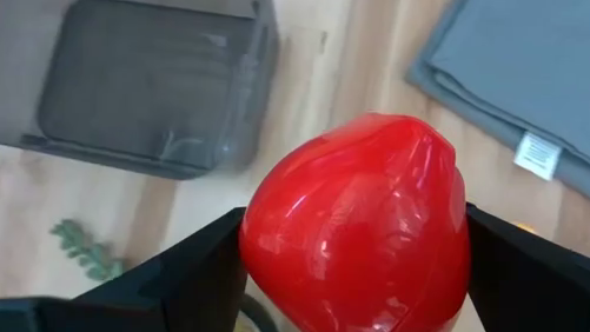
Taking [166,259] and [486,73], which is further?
[486,73]

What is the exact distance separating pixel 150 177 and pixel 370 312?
249 mm

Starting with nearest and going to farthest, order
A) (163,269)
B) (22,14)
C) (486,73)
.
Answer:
1. (163,269)
2. (486,73)
3. (22,14)

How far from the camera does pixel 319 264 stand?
74 mm

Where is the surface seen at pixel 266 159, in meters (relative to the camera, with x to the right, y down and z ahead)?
(-0.020, -0.005, 0.277)

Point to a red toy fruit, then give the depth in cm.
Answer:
(353, 234), 7.3 cm

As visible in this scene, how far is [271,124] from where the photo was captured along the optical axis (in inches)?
11.00

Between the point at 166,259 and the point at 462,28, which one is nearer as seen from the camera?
the point at 166,259

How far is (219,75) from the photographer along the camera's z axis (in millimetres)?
289

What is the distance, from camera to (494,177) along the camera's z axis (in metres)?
0.254

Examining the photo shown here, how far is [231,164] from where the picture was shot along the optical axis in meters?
0.279

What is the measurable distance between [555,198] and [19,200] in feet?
1.276

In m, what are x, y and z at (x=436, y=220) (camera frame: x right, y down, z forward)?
(0.029, 0.011, 0.076)

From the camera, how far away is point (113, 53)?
0.303 m

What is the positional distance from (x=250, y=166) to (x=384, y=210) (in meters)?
0.210

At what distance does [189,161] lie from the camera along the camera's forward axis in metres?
0.284

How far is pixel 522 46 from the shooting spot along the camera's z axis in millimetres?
248

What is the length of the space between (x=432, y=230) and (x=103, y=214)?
274 millimetres
